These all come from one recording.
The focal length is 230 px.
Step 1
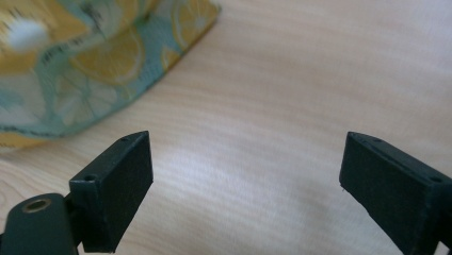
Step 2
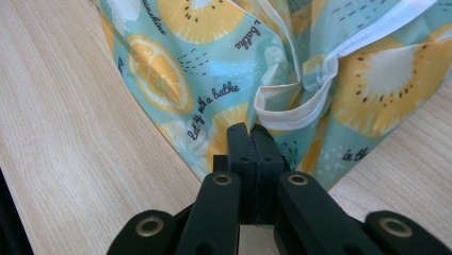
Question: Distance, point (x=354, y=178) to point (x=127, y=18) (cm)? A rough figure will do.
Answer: 15 centimetres

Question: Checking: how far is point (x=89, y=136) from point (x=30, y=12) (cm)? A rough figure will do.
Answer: 12 centimetres

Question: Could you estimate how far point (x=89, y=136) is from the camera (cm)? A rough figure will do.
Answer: 13 centimetres

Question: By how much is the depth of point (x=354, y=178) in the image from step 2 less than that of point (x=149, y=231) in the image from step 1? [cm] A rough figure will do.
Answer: 2 centimetres

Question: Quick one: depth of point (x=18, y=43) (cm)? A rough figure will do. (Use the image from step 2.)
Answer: 16 centimetres

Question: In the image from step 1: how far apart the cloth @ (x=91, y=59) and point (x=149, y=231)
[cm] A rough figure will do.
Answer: 10 centimetres

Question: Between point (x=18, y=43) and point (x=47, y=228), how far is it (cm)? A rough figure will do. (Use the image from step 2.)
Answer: 13 centimetres

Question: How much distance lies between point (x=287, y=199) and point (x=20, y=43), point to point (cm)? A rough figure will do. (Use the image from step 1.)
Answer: 15 centimetres

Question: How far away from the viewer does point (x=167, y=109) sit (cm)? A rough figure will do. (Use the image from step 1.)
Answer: 16 centimetres

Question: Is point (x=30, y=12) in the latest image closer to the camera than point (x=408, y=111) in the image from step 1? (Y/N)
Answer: N

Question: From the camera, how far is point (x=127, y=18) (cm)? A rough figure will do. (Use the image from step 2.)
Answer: 13 centimetres

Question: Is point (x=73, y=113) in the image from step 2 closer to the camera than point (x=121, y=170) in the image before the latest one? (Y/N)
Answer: N

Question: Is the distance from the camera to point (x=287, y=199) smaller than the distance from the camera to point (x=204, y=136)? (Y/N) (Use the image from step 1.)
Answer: Y

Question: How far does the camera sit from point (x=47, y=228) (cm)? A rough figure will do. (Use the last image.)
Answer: 12 centimetres

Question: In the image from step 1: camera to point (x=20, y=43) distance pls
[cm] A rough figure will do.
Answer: 10 centimetres

